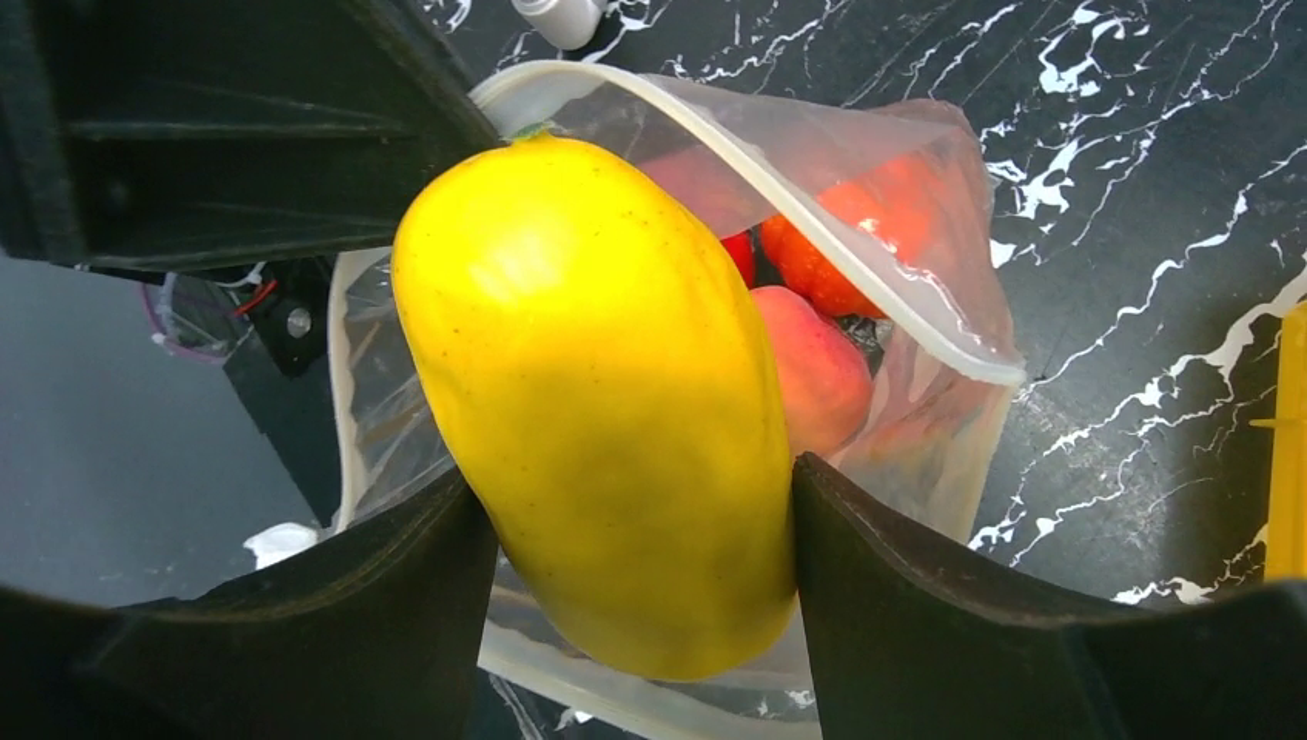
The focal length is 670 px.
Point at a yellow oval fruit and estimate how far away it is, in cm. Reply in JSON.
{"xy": [583, 322], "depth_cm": 9.4}
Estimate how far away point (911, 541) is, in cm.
9.1
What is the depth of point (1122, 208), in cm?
28.5
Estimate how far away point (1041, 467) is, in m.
0.289
